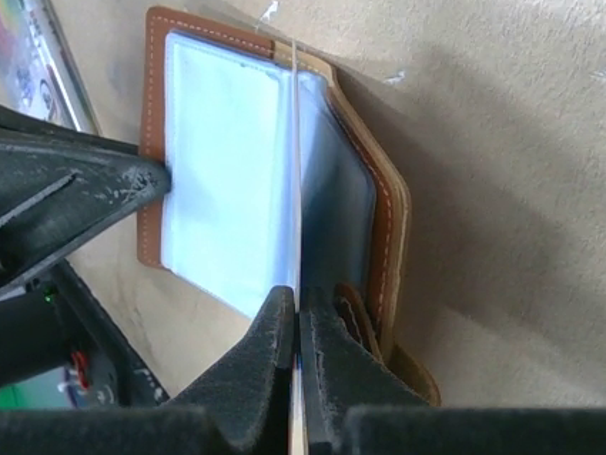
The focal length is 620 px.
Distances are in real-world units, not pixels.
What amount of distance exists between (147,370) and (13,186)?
0.185 m

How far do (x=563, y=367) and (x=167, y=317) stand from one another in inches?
9.24

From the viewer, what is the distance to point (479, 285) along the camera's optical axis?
0.507ft

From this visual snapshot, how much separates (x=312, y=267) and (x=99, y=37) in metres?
0.194

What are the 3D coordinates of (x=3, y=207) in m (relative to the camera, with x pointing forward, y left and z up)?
(0.231, 0.112, 0.007)

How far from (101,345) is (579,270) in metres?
0.344

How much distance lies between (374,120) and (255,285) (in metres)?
0.078

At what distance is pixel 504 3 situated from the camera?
129 mm

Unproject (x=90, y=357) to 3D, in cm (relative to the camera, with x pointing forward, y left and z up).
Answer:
(43.4, 14.9, -9.1)

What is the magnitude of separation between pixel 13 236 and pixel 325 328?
0.171m

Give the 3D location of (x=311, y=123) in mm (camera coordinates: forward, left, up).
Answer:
(171, -2, 29)

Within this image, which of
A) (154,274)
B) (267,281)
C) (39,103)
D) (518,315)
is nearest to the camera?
(518,315)

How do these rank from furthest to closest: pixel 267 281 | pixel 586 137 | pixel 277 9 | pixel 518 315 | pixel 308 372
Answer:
1. pixel 267 281
2. pixel 277 9
3. pixel 518 315
4. pixel 586 137
5. pixel 308 372

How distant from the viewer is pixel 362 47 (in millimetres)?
164

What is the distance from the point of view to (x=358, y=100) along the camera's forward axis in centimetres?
17.1

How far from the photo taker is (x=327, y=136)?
168 millimetres

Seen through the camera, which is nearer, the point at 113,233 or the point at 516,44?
the point at 516,44

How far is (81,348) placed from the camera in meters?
0.443

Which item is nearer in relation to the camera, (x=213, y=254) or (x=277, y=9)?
(x=277, y=9)

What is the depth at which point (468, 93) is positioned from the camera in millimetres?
142

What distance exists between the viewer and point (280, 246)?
0.200m

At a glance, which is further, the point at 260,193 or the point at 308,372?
the point at 260,193

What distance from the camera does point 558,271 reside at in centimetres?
13.5
